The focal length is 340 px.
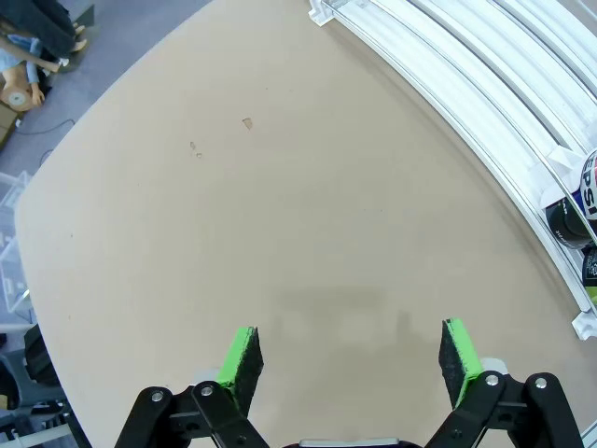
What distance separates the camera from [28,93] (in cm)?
176.8

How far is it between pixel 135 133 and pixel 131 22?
2.08 m

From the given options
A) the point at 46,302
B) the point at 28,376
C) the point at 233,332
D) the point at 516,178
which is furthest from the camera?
the point at 28,376

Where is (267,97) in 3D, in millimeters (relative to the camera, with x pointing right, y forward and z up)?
(-28, 289, 118)

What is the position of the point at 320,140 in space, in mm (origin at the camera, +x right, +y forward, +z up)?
(18, 271, 72)

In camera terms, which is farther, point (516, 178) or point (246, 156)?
point (246, 156)

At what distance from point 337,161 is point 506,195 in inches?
5.44

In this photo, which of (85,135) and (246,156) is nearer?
(246,156)

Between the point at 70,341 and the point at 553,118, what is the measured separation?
1.759 ft

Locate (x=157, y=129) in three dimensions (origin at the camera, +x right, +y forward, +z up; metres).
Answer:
(-0.145, 0.319, 0.102)

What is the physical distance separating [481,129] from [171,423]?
0.880 ft

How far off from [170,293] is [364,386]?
0.603ft

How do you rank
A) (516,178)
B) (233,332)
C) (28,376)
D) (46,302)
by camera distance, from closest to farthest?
1. (516,178)
2. (233,332)
3. (46,302)
4. (28,376)

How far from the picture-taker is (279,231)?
0.27 metres

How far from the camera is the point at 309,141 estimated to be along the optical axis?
0.896 ft

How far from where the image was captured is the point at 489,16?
9.37 inches

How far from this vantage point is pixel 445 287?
230 mm

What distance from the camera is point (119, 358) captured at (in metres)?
0.29

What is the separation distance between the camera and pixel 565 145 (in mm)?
207

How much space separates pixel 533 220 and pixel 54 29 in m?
2.70

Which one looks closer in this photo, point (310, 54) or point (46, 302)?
point (310, 54)

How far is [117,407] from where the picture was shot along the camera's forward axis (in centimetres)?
28.8

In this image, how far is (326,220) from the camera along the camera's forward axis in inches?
10.22
